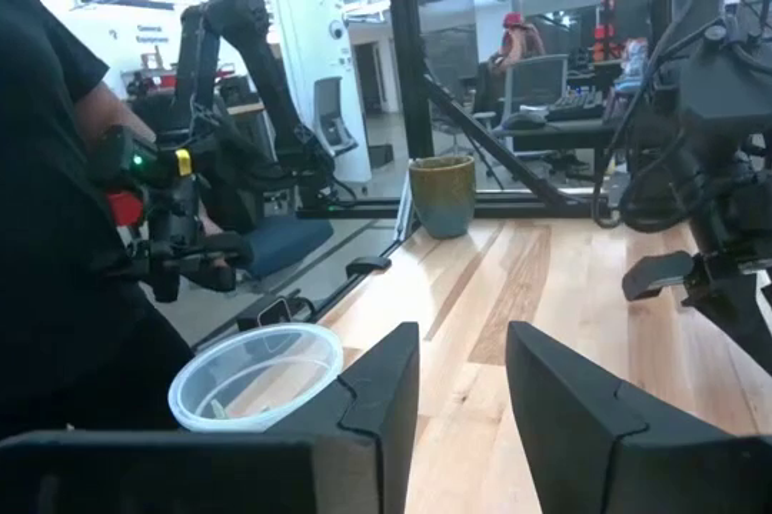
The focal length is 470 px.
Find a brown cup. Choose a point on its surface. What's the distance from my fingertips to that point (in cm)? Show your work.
Where the fingertips would meet: pixel (463, 338), depth: about 10.9 cm
Brown cup: pixel (441, 173), depth: about 66.6 cm
Forward = object depth - fingertip depth = 66.6 - 10.9 = 55.7 cm
Right of the fingertips: about 2.2 cm
Down from the fingertips: about -14.1 cm
Straight-line distance = sqrt(forward^2 + right^2 + down^2) = sqrt(55.7^2 + 2.2^2 + (-14.1)^2) = 57.5 cm
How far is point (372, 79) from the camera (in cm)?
464.8
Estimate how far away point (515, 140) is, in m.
1.269
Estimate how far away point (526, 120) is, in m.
1.284
